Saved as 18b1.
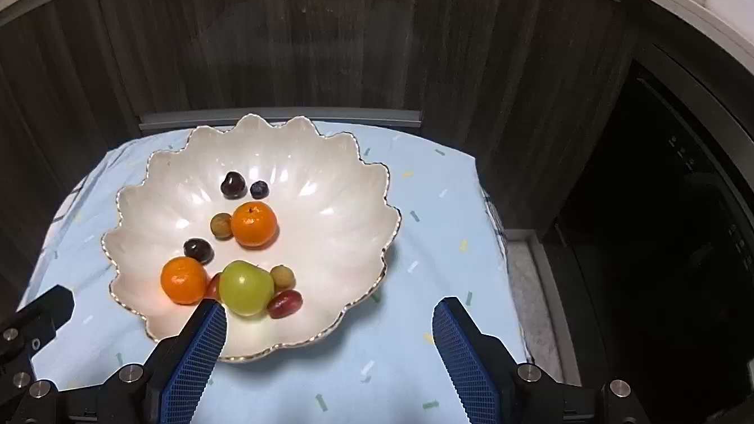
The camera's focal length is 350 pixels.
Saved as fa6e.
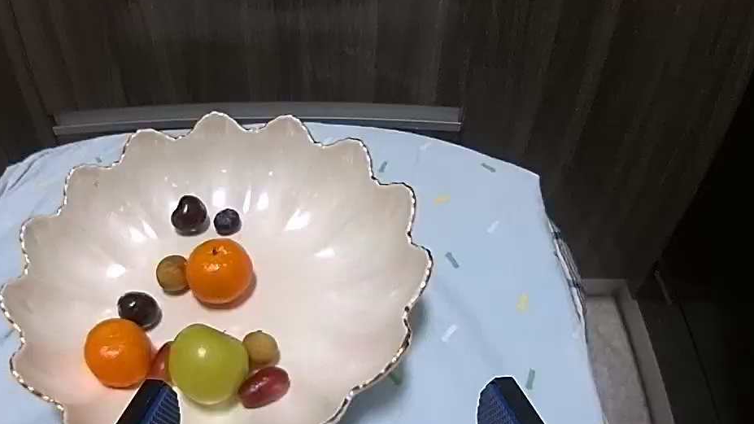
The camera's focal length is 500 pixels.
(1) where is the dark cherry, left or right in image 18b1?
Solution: Left
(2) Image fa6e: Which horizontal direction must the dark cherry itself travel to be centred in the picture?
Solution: Right
